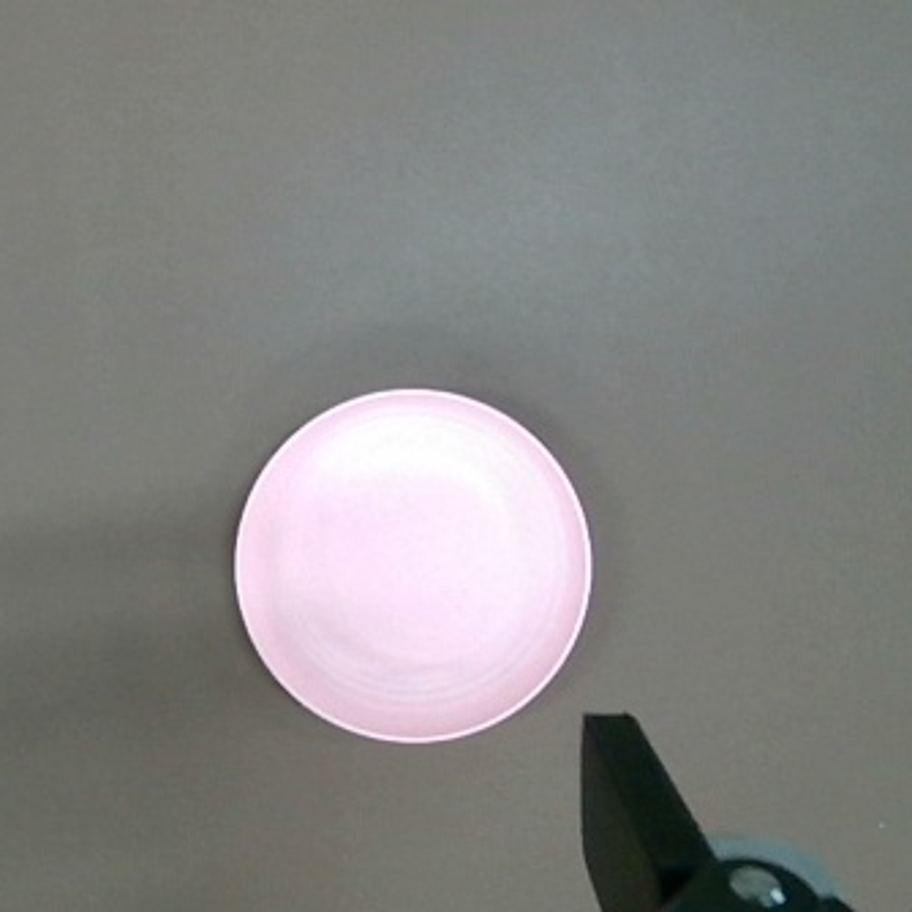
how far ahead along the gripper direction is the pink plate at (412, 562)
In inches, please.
That'd be 16.8 inches.
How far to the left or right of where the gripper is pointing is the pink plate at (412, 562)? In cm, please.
5.5 centimeters to the right, more or less.
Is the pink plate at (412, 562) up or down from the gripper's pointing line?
The gripper should go down.
